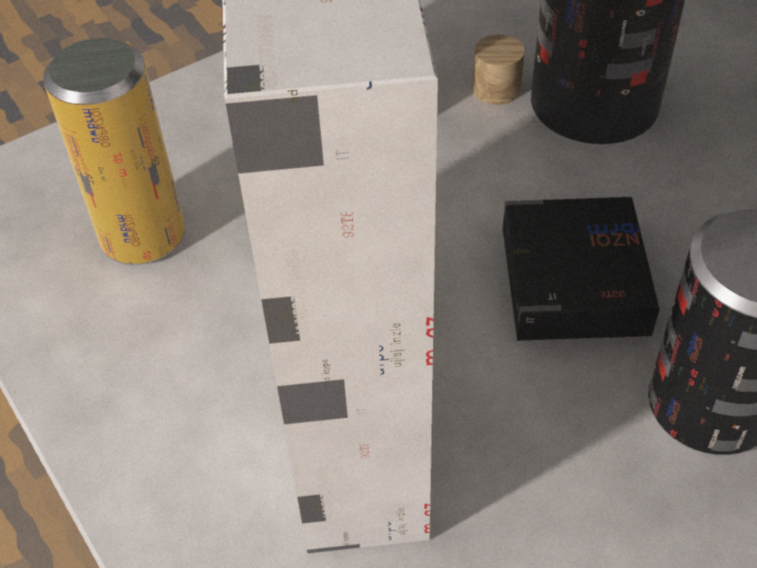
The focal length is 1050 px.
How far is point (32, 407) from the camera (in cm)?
57.6
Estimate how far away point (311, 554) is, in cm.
51.6
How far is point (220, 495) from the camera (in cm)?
53.9
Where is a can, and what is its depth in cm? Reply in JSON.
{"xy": [116, 148], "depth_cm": 56.5}
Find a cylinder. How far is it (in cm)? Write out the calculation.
Pixel: (497, 69)
Opposite edges: (496, 104), (500, 35)
Span in pixels = sqrt((500 - 496)**2 + (104 - 35)**2) = 69 px
Real span ~ 4.7 cm
Depth = focal length * real span / span in pixels = 1050 * 4.7 / 69 = 71.5 cm
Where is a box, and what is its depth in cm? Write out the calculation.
Pixel: (343, 248)
Opposite edges: (257, 277), (434, 273)
Span in pixels = sqrt((434 - 257)**2 + (277 - 273)**2) = 177 px
Real span ~ 6.0 cm
Depth = focal length * real span / span in pixels = 1050 * 6.0 / 177 = 35.6 cm
